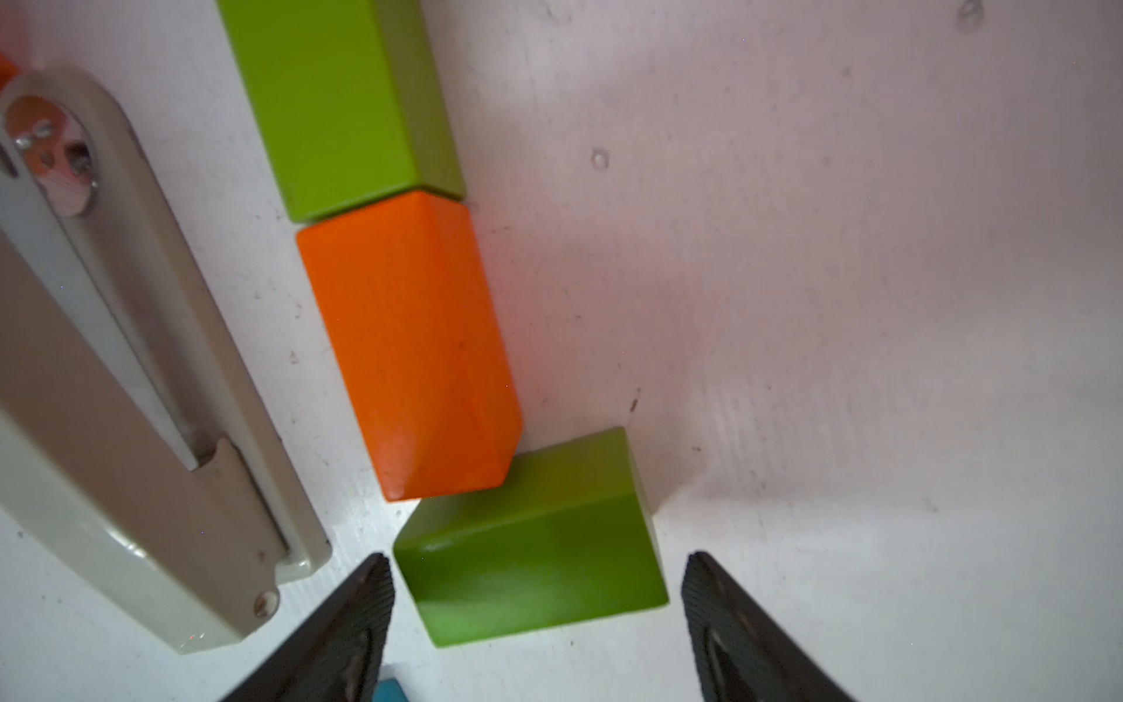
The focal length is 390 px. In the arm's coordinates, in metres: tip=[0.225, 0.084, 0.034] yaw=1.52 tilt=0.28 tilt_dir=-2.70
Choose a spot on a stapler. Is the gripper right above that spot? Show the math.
Stapler: pixel (122, 395)
Spot straight below the gripper: (546, 574)
Gap right in the image ~ -0.103 m
Gap up in the image ~ 0.039 m
Image right, in the arm's axes = (cos(yaw), sin(yaw)) = (cos(1.52), sin(1.52)) = (0.051, 0.999)
Image up, in the arm's axes = (-sin(yaw), cos(yaw)) = (-0.999, 0.051)
Move = gap right * image right + gap up * image up = -0.103 * (0.051, 0.999) + 0.039 * (-0.999, 0.051) = (-0.044, -0.101) m
Target = tip + move = (0.225, 0.084) + (-0.044, -0.101) = (0.181, -0.017) m
Distance to move = sqrt((-0.044)**2 + (-0.101)**2) = 0.110 m
Lined up (within 0.02 m)? 0.110 >= 0.02, so no
